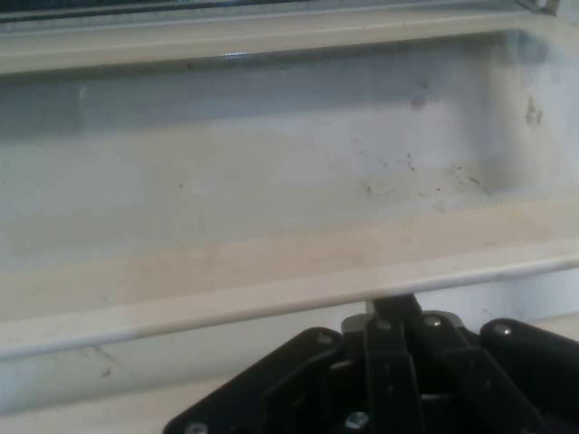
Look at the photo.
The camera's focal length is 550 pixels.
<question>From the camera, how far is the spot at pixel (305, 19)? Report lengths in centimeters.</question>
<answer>around 38.1 cm</answer>
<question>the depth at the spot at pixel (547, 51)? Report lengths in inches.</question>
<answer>around 16.2 in</answer>
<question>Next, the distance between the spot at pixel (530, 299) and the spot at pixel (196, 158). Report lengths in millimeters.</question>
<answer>around 213 mm</answer>
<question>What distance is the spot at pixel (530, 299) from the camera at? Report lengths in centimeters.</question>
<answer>around 31.0 cm</answer>
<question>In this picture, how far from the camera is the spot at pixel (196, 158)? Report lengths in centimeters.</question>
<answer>around 34.2 cm</answer>
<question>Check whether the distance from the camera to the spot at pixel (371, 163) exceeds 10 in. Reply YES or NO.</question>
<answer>YES</answer>
